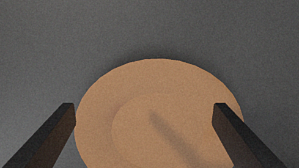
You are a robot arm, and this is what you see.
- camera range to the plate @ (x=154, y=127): 23 cm
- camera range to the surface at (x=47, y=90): 22 cm
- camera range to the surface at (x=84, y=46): 20 cm
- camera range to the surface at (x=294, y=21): 19 cm
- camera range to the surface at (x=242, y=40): 20 cm
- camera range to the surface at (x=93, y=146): 23 cm
